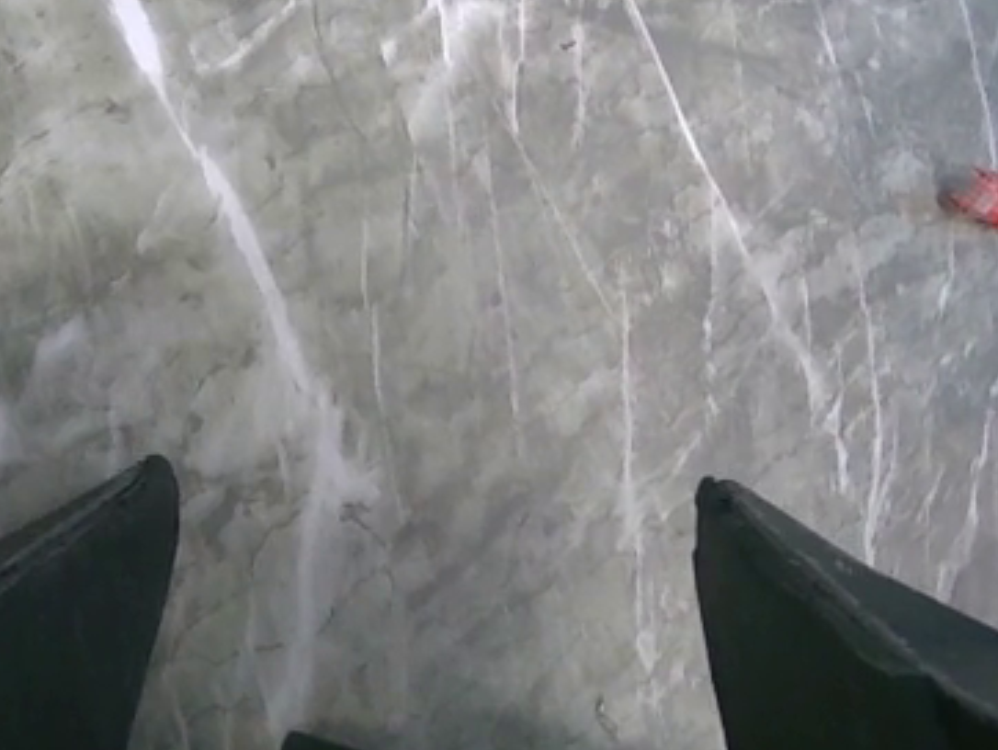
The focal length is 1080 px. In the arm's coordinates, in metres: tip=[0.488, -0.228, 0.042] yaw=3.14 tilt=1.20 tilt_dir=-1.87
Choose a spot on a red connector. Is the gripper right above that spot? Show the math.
Red connector: pixel (991, 197)
Where the gripper would land: (332, 508)
Gap right in the image ≈ 0.185 m
Gap up in the image ≈ 0.092 m
Image right, in the arm's axes = (cos(yaw), sin(yaw)) = (cos(3.14), sin(3.14)) = (-1.000, 0.002)
Image up, in the arm's axes = (-sin(yaw), cos(yaw)) = (-0.002, -1.000)
Move = gap right · image right + gap up · image up = 0.185 · (-1.000, 0.002) + 0.092 · (-0.002, -1.000) = (-0.185, -0.092) m
New position = tip + move = (0.488, -0.228) + (-0.185, -0.092) = (0.303, -0.320) m
Distance to move = √((-0.185)² + (-0.092)²) = 0.207 m
Lined up (within 0.02 m)? 0.207 ≥ 0.02, so no
